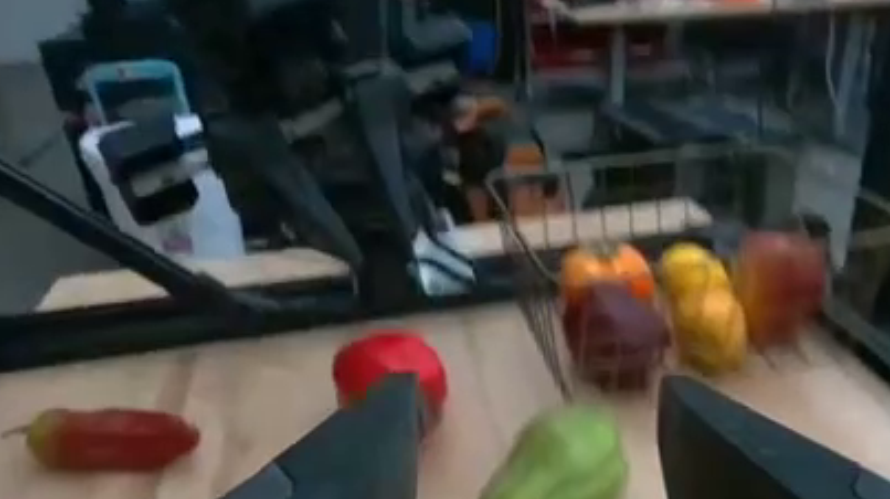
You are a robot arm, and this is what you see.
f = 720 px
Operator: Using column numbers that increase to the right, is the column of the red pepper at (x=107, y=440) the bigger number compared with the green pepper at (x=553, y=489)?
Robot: no
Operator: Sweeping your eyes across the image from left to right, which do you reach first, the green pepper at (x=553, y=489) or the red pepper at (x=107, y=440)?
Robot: the red pepper
